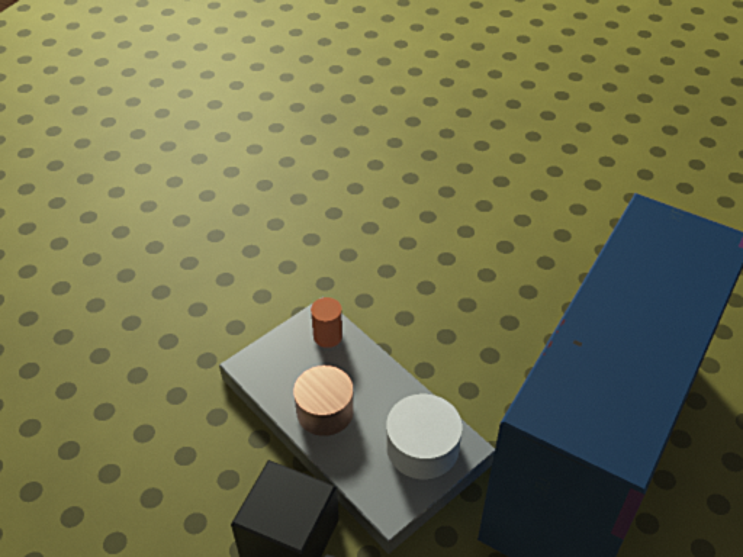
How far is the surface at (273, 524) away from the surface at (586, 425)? 114 mm
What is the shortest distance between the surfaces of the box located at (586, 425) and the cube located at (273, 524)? 53 mm
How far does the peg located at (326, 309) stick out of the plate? 18 mm
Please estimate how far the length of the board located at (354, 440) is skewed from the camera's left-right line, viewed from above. 48 deg
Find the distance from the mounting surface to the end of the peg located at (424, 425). 16 mm
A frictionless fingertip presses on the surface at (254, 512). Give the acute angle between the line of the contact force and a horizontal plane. 90 deg
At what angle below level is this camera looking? 48 deg
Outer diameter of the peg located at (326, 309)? 13 mm
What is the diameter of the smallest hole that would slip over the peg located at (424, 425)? 29 mm
